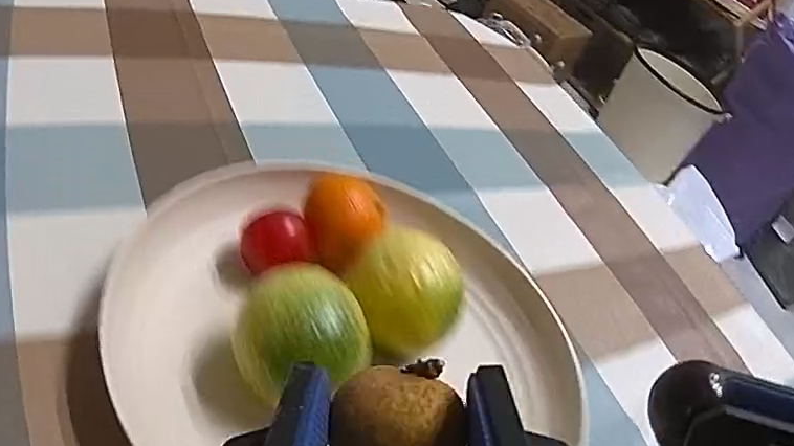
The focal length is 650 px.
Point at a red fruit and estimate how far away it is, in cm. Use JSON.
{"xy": [277, 239], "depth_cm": 25.7}
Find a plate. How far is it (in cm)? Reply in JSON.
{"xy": [164, 315], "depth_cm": 23.7}
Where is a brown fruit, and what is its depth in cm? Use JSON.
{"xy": [397, 427], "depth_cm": 11.6}
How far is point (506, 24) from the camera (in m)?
1.538
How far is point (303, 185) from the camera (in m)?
0.300
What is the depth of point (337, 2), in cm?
52.0
